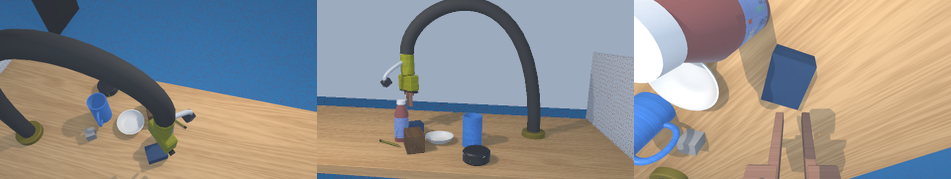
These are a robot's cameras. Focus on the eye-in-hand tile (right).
Nearer to camera: the block seen at (788, 77), or the cube seen at (691, 142)? Answer in JSON. Answer: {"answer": "block"}
What is the true 3D distance from the mug seen at (651, 123) to point (749, 16) in inches? No need to be exact. Answer in JSON. Answer: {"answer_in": 10}
Work out how far point (950, 105) is from the camera's viewpoint. (in inches) No need to be exact. Answer in JSON. Answer: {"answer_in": 9}
